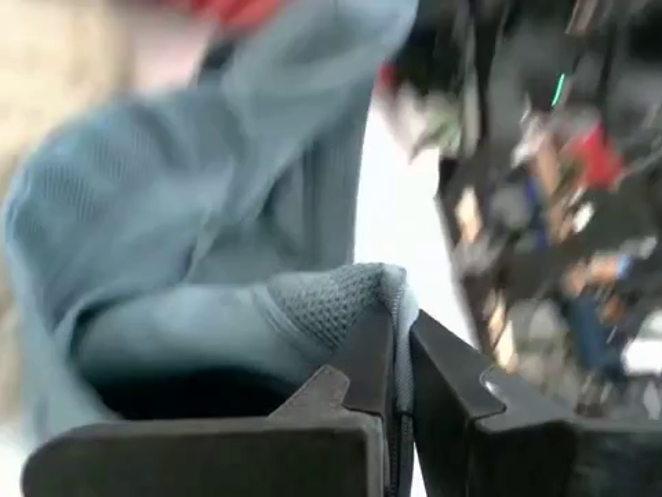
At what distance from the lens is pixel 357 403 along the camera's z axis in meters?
0.062

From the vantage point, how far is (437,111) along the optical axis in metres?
0.232

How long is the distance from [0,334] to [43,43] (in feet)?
0.564

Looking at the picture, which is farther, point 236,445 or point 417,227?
point 417,227

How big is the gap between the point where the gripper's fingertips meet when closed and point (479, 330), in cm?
74.2

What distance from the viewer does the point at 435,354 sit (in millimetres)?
78

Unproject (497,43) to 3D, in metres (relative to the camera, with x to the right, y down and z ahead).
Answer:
(0.083, -0.102, 0.219)

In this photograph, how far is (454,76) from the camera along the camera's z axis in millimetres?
221

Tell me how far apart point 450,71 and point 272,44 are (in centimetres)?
8.9

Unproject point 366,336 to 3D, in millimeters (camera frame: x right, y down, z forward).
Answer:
(7, 17, 87)

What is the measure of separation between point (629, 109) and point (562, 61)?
2.04 inches

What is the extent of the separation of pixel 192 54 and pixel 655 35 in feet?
1.182

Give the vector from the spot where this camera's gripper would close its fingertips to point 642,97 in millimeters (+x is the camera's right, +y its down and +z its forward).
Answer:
(148, -100, 117)

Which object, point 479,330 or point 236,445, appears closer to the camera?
point 236,445

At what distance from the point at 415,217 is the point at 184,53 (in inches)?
17.59

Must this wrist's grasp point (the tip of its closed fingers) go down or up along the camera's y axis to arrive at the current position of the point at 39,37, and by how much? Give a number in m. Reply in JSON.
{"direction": "up", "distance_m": 0.146}

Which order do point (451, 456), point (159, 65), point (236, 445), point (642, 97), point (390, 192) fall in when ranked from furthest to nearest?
point (390, 192), point (159, 65), point (642, 97), point (451, 456), point (236, 445)

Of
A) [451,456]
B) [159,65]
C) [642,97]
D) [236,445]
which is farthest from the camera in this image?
[159,65]

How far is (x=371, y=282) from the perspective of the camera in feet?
0.345

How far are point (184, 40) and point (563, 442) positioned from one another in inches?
18.14

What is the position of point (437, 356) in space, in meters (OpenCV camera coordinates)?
(0.019, 0.019, 0.077)

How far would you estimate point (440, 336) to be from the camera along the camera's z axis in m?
0.086

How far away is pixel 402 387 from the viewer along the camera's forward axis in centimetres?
9.1

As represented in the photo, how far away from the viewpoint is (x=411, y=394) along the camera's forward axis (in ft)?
0.291

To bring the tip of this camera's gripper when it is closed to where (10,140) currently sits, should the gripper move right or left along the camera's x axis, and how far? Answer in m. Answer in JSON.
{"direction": "left", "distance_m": 0.193}

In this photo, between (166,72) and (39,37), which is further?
(166,72)

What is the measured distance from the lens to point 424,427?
0.266ft
